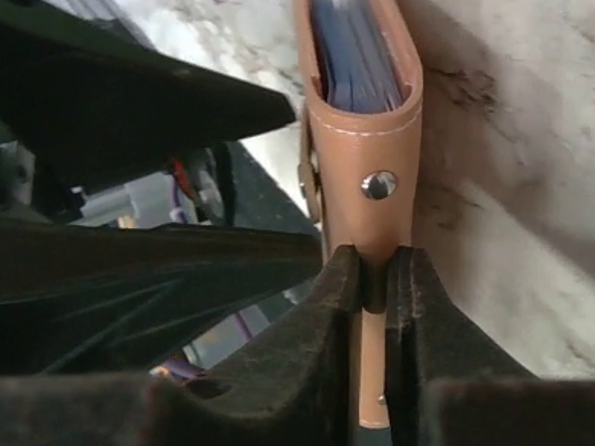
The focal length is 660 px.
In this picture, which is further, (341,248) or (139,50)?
(139,50)

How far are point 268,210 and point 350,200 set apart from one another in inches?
8.21

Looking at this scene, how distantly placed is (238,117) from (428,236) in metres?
0.068

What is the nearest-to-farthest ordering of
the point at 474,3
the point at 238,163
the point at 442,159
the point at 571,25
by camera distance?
the point at 571,25 → the point at 474,3 → the point at 442,159 → the point at 238,163

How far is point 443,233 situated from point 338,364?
11.2cm

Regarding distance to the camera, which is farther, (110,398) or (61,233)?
(61,233)

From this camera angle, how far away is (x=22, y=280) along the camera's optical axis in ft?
0.463

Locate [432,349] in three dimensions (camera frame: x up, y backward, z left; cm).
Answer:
(-1.7, -8.6, -1.8)

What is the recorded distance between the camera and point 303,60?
0.450ft

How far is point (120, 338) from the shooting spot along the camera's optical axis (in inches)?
7.15

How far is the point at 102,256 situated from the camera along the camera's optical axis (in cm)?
15.2

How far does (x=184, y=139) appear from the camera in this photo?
0.688 ft

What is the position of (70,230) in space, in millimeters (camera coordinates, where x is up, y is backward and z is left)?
(-1, -152, 47)

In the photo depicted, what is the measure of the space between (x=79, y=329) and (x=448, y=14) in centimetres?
11.4

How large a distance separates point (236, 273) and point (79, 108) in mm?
68

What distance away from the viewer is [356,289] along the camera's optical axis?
0.405 ft

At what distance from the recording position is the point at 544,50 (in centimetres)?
12.4

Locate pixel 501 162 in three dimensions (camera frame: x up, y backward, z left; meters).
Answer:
(0.014, -0.151, -0.049)

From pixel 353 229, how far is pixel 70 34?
0.314 ft

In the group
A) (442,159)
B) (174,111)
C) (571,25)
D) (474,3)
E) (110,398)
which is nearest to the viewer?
(110,398)

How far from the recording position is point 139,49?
7.37 inches

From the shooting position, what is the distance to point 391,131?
122 millimetres
